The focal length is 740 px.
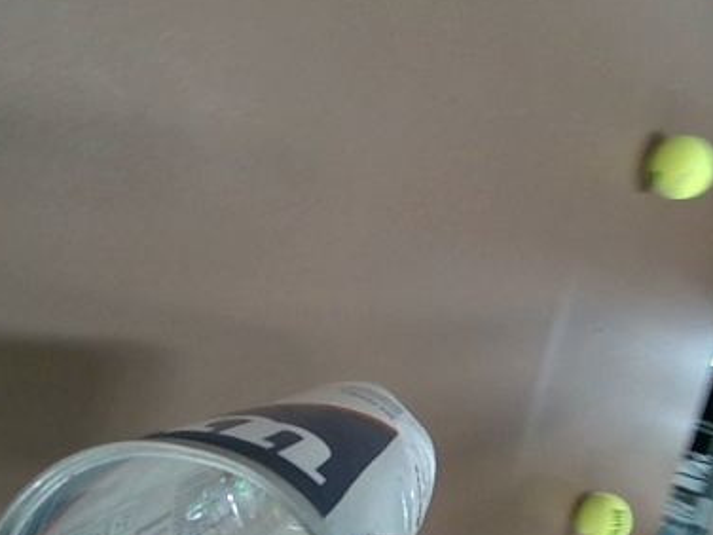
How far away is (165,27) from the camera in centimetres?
32.8

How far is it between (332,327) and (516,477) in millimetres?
386

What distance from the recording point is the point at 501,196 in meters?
0.576

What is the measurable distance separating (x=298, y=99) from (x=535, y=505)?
59.7 cm

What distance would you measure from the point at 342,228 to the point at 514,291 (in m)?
0.243

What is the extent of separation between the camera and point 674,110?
81.7cm

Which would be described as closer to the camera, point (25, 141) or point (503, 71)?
point (25, 141)

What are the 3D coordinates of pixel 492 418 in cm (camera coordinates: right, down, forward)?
(12.6, 14.0, 66.7)

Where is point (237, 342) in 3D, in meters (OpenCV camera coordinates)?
(-0.064, 0.041, 0.403)

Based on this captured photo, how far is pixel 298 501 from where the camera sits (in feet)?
0.442

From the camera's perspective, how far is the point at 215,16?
346 millimetres

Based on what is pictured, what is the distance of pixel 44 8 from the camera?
0.289 metres

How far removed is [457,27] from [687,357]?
89.4 centimetres

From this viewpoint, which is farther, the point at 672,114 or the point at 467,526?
the point at 672,114

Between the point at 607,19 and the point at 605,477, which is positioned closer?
the point at 607,19

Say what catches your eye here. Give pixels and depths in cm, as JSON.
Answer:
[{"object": "can", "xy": [272, 492], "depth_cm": 13.6}]

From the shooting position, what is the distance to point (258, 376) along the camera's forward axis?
422 millimetres

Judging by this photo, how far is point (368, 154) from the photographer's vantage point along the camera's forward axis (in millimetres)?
447
